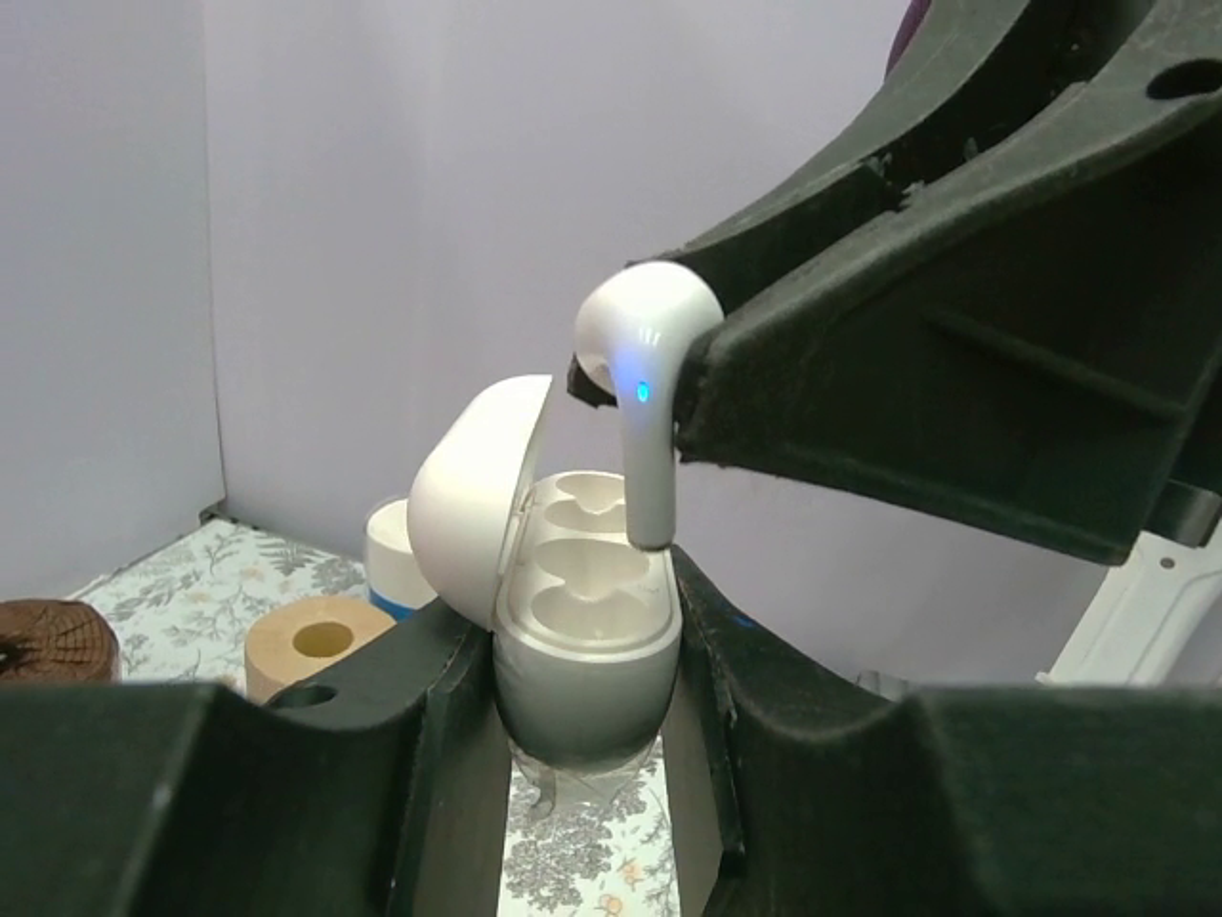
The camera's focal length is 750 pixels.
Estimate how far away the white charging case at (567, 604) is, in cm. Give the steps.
Actual size ≈ 4.9 cm
Opposite edges: (463, 412), (643, 745)
Apparent size = √((643 − 463)² + (745 − 412)²) = 379 px
Depth = focal length × actual size / apparent size = 750 × 4.9 / 379 = 9.7 cm
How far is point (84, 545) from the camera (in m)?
0.723
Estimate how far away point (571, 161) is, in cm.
64.3
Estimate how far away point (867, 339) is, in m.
0.087
